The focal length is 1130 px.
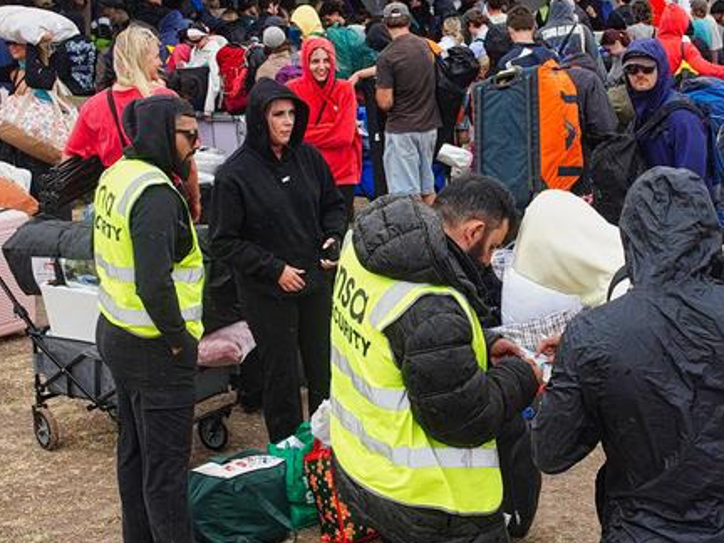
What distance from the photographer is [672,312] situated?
7.75ft

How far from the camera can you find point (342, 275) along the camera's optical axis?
10.0ft

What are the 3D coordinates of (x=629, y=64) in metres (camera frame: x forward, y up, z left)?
(5.94, 1.12, -1.44)

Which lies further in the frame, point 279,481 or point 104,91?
point 104,91

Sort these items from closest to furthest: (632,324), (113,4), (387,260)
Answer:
(632,324) < (387,260) < (113,4)

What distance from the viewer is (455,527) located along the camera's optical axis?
2.94 m

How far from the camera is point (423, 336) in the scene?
275cm

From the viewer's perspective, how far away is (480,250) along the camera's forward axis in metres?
3.07

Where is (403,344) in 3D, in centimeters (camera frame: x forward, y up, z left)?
(279, -17, -11)

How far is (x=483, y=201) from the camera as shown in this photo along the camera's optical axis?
307 cm

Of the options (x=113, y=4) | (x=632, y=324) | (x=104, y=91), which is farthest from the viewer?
(x=113, y=4)

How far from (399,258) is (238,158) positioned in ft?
6.67

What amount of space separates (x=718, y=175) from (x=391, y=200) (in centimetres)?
341

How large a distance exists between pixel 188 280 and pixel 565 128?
2791mm

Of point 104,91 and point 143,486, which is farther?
point 104,91

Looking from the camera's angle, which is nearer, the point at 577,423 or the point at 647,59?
the point at 577,423

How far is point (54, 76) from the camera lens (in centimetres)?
900

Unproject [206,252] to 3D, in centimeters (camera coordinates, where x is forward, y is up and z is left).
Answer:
(485, 9, 60)

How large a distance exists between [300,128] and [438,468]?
214 cm

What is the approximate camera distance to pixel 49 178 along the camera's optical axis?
5.71m

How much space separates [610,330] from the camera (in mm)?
2389

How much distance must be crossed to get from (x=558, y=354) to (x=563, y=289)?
1554 millimetres

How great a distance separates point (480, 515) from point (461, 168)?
17.7 feet
